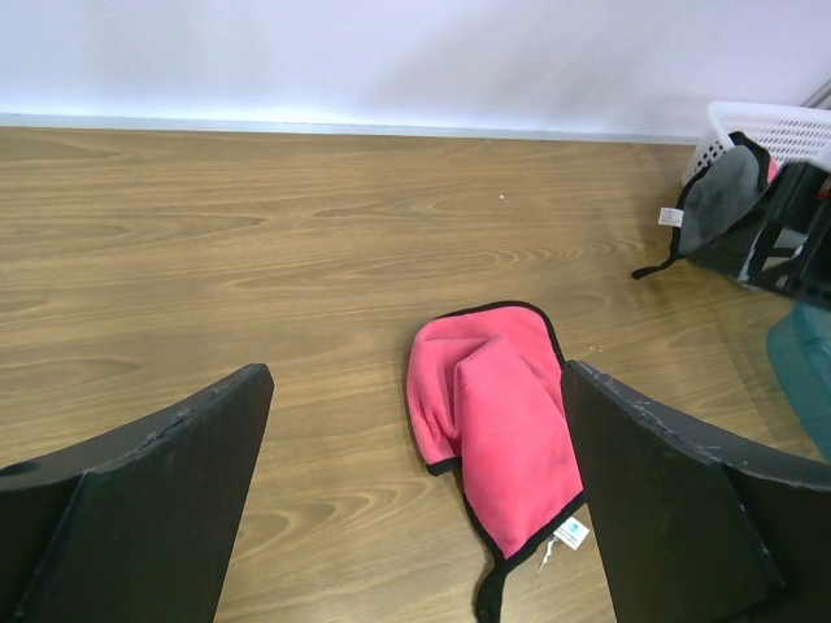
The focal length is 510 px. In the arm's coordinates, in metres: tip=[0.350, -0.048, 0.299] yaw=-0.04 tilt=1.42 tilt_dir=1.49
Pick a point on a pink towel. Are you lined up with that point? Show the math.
Pink towel: pixel (483, 379)
Where the gripper would land if lowered vertically: (327, 514)
Offset right in the picture ≈ 0.117 m
Offset up in the picture ≈ 0.104 m
Picture right, in the arm's axes = (cos(yaw), sin(yaw)) = (cos(-0.04), sin(-0.04)) = (0.999, -0.040)
Picture up, in the arm's axes = (-sin(yaw), cos(yaw)) = (0.040, 0.999)
Move = offset right × picture right + offset up × picture up = 0.117 × (0.999, -0.040) + 0.104 × (0.040, 0.999) = (0.121, 0.099) m
Target = tip + move = (0.350, -0.048) + (0.121, 0.099) = (0.471, 0.051) m
Distance to move = √(0.121² + 0.099²) = 0.156 m
Lined up (within 0.02 m)? 0.156 ≥ 0.02, so no
